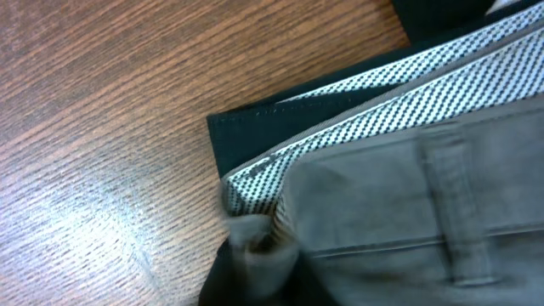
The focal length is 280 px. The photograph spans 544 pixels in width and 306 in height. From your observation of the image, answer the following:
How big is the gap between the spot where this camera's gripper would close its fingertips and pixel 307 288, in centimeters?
3.5

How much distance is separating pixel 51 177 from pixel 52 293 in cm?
5.0

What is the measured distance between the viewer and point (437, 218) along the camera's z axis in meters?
0.096

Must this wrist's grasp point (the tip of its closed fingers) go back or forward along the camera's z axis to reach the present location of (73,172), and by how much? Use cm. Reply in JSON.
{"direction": "forward", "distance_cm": 1.8}

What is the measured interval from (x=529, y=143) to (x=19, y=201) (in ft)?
0.636

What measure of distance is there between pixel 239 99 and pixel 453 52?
0.075 metres

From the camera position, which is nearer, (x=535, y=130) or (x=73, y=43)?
(x=535, y=130)

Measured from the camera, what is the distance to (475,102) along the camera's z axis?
3.54 inches

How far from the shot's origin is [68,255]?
115 millimetres

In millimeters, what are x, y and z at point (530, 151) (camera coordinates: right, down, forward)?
(86, 0, 90)

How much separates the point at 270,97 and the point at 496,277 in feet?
0.337

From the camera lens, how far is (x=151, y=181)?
111 millimetres

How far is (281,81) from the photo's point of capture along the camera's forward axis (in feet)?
0.347

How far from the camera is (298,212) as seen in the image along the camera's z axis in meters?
0.099

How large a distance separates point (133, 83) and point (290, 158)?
2.74 inches

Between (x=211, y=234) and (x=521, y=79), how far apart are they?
12.0 cm

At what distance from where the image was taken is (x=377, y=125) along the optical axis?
94 millimetres

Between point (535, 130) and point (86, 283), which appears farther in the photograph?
point (86, 283)

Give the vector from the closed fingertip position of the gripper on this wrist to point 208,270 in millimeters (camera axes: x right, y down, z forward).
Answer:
(-24, 13, 17)

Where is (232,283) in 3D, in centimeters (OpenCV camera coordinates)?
(-0.8, 3.0, 6.3)

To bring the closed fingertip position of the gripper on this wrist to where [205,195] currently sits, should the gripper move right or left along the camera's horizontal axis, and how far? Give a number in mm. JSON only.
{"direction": "left", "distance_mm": 25}

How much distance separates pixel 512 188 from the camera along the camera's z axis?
0.302ft

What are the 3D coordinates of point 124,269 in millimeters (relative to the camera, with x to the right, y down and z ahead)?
(-60, 49, 114)

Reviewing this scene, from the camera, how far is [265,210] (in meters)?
0.102
